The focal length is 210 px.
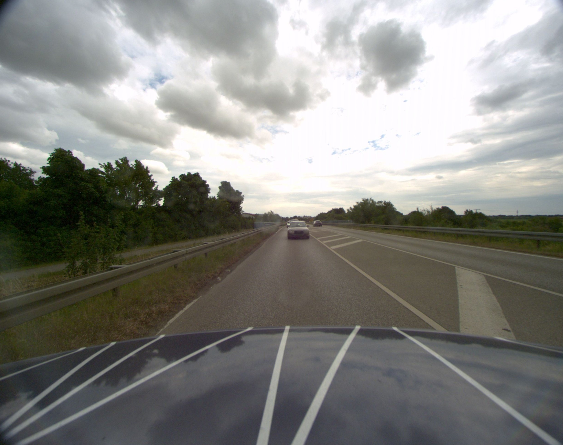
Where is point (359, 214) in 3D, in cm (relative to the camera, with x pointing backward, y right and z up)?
(-3498, 1336, 137)

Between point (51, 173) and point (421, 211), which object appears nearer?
point (51, 173)

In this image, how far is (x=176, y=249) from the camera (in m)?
15.7

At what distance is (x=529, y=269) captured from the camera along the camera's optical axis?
225 inches

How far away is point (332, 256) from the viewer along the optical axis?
8.94 meters

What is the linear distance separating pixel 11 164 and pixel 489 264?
40.9 metres

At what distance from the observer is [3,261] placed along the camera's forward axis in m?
11.3

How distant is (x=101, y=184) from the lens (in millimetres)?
15498

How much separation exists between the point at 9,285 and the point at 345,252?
14110mm

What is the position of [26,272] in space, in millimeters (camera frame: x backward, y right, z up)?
(-11080, -12988, -2565)

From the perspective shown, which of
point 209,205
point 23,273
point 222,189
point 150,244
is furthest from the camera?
point 222,189

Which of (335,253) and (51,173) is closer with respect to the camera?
(335,253)

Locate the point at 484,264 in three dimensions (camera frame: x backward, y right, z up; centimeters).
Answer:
(-668, 672, -138)

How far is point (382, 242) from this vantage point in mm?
13468

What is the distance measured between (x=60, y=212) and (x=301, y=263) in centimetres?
1578

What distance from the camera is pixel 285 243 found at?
47.6ft

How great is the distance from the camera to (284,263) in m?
7.91

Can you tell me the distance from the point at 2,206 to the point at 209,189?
13.8m

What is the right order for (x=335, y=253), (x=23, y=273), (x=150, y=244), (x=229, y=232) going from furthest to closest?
(x=229, y=232), (x=150, y=244), (x=23, y=273), (x=335, y=253)

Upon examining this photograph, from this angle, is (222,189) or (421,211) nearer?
(421,211)

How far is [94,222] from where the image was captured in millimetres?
15745

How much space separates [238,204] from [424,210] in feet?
76.2

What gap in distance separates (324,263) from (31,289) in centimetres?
1164
